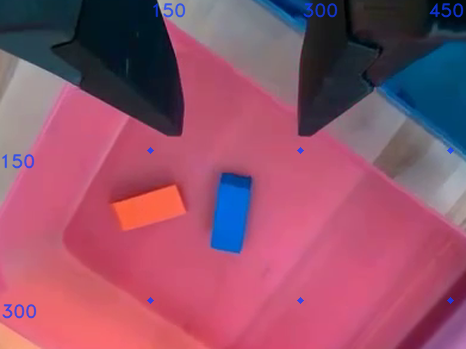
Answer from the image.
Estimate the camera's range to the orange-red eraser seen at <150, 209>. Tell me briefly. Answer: In this image, the depth of the orange-red eraser seen at <150, 209> is roughly 24.9 centimetres.
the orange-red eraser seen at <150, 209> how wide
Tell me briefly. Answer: Edge to edge, the orange-red eraser seen at <150, 209> spans 2.1 centimetres.
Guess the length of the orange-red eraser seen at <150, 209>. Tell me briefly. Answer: Lengthwise, the orange-red eraser seen at <150, 209> comes in at around 4.5 centimetres.
